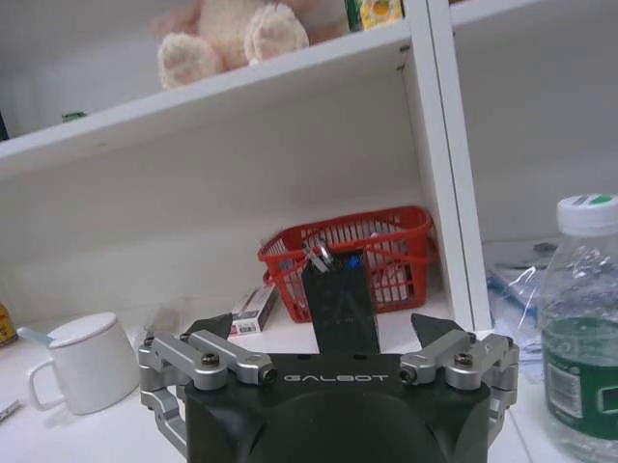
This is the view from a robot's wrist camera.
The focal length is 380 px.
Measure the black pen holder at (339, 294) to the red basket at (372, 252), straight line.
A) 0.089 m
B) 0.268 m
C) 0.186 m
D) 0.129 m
A
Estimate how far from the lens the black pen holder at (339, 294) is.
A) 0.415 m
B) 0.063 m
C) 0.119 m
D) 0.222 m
A
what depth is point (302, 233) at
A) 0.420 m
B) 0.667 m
B
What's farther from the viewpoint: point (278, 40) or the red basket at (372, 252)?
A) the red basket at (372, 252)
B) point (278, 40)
A
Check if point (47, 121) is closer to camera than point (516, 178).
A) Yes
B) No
B
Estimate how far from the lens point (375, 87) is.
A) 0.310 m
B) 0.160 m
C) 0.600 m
C
